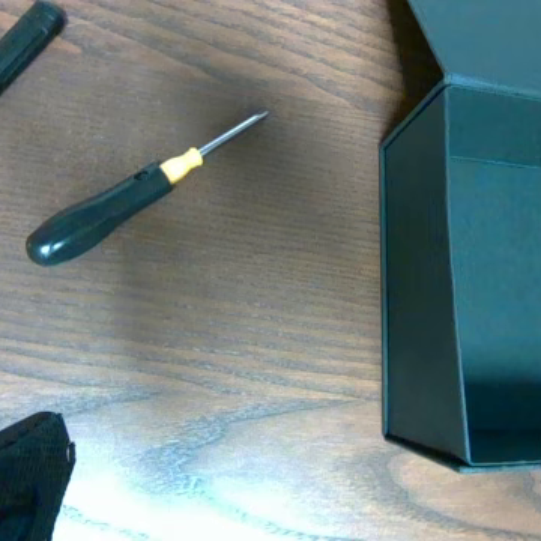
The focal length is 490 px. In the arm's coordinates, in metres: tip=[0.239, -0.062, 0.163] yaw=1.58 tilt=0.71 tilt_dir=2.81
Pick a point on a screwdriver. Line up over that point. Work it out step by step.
Screwdriver: pixel (84, 223)
Going straight down, the gripper lands at: (215, 398)
Gap right in the picture ≈ -0.070 m
Gap up in the picture ≈ 0.086 m
Picture right, in the arm's axes = (cos(yaw), sin(yaw)) = (cos(1.58), sin(1.58)) = (-0.009, 1.000)
Picture up, in the arm's axes = (-sin(yaw), cos(yaw)) = (-1.000, -0.009)
Move = gap right × picture right + gap up × picture up = -0.070 × (-0.009, 1.000) + 0.086 × (-1.000, -0.009) = (-0.085, -0.071) m
Goal = tip + move = (0.239, -0.062) + (-0.085, -0.071) = (0.154, -0.133) m
Length of the move = √((-0.085)² + (-0.071)²) = 0.111 m
Lined up before moving (within 0.02 m)? 0.111 ≥ 0.02, so no
